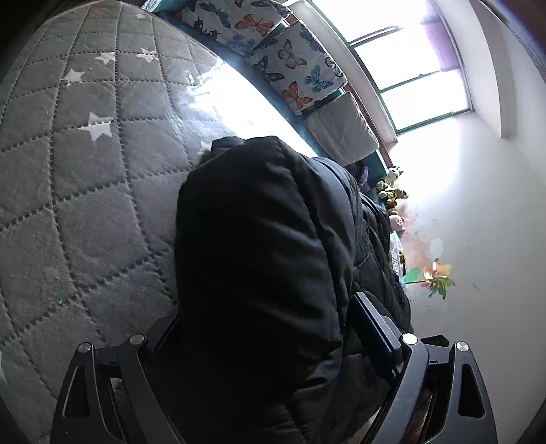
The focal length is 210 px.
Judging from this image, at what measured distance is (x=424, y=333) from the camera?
1.36m

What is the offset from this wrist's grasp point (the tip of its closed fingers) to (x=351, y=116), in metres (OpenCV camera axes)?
(0.631, -1.007, 1.273)

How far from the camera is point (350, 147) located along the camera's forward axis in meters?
1.60

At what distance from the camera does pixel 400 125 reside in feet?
7.65

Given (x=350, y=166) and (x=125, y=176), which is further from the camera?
(x=350, y=166)

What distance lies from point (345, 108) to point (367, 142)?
373 millimetres

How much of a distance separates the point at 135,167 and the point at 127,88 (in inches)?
3.59

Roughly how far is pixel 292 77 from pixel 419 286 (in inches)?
79.56

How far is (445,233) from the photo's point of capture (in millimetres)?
1526

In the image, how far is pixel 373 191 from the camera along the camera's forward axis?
6.765 ft

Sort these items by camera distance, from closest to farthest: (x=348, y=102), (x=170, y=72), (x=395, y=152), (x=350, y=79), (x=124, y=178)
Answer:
(x=124, y=178)
(x=170, y=72)
(x=348, y=102)
(x=350, y=79)
(x=395, y=152)

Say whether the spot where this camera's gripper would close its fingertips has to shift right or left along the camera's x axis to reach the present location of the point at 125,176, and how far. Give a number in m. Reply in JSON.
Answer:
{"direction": "left", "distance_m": 0.103}

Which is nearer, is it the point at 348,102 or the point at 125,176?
the point at 125,176

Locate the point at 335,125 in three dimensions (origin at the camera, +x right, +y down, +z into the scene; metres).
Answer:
(0.501, -0.897, 1.464)

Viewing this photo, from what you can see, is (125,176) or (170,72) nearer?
(125,176)

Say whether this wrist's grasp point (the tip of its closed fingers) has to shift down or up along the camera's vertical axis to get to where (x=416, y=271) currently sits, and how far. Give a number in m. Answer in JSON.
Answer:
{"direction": "down", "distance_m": 0.264}

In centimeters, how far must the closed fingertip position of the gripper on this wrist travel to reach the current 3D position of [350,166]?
197.7

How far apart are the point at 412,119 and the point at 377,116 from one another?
26.58 inches

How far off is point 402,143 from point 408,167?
0.53 meters

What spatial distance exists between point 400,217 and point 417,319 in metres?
1.03

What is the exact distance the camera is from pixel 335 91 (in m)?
1.26

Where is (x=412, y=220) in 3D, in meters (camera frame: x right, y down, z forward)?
(1.455, -0.180, 1.856)

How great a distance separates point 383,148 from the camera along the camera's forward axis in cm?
210.4

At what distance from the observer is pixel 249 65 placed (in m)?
1.04

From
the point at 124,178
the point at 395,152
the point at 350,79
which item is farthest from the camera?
the point at 395,152

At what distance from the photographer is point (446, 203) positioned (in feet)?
5.35

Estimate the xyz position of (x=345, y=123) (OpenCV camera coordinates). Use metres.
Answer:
(0.581, -0.916, 1.449)
